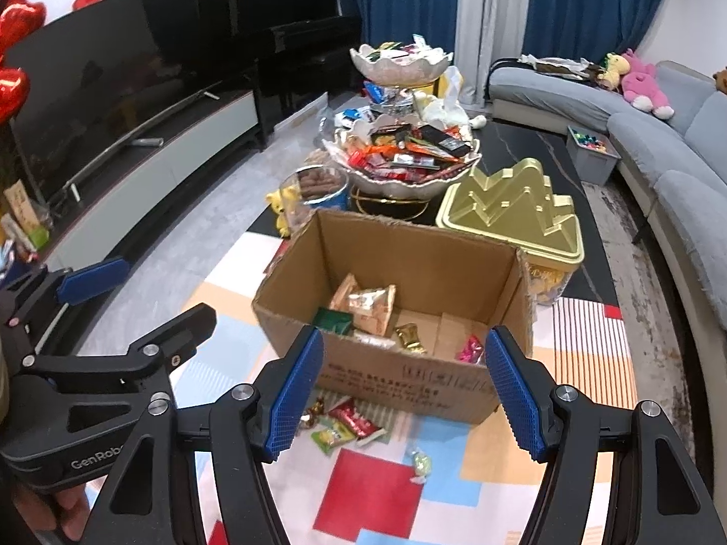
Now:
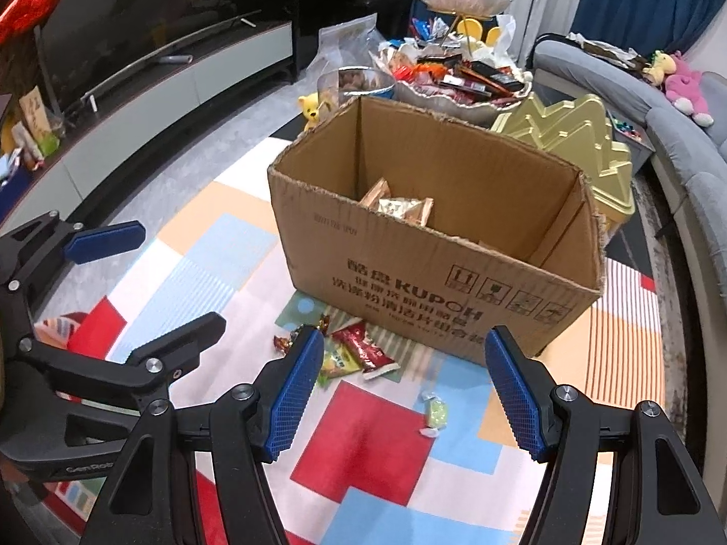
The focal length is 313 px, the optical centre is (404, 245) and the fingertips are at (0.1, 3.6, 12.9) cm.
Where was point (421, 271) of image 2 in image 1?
[383, 369]
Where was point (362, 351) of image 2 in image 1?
[354, 424]
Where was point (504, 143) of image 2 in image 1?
[446, 236]
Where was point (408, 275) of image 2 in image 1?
[375, 372]
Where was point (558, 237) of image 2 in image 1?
[506, 307]
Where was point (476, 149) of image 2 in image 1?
[424, 243]
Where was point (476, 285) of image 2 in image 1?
[426, 375]
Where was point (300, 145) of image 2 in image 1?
[273, 274]
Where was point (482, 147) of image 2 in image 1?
[428, 241]
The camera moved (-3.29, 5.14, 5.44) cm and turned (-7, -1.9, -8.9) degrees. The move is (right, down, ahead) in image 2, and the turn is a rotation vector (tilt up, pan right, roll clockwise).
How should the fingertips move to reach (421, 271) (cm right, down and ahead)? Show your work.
Match in image 1: (383, 369)
Lens distortion: too large to triangulate
Depth by eye ≈ 19.8 cm
Right of the camera = (x - centre x) × depth / focal length = (421 - 404) × 19.8 / 313 = 1.1 cm
Down from the camera = (y - centre y) × depth / focal length = (271 - 245) × 19.8 / 313 = 1.6 cm
From the fingertips = (right, down, depth) - fingertips = (1.1, 1.6, 19.8) - (0.1, 3.6, 12.9) = (1.0, -2.0, 6.9) cm
Between the fingers? no
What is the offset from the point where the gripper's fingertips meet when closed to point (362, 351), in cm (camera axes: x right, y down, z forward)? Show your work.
Match in image 1: (354, 424)
Lens distortion: too large to triangulate
Depth by eye ≈ 25.8 cm
Right of the camera ≈ -3.6 cm
Down from the camera ≈ 9.1 cm
From the fingertips = (right, down, depth) - fingertips = (-3.6, 9.1, 25.8) - (0.1, 3.6, 12.9) = (-3.7, 5.5, 12.9) cm
Between the fingers? no
